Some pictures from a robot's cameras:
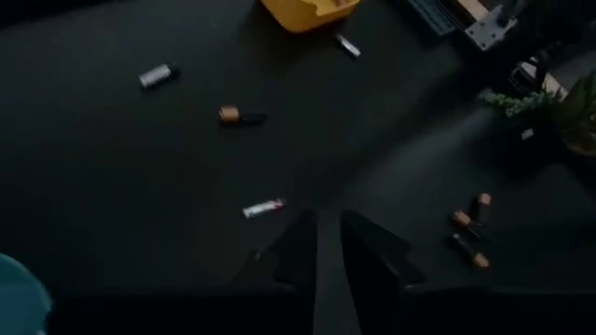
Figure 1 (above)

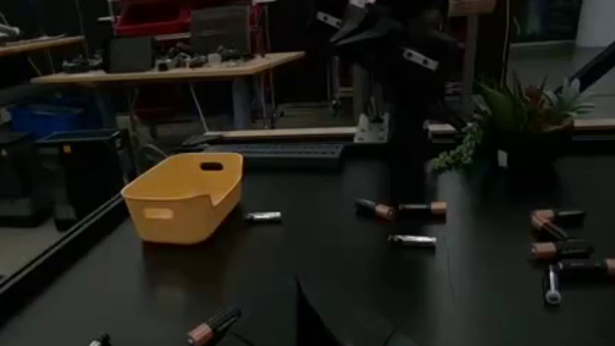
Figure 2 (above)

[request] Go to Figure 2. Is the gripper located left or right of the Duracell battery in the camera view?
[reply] Left
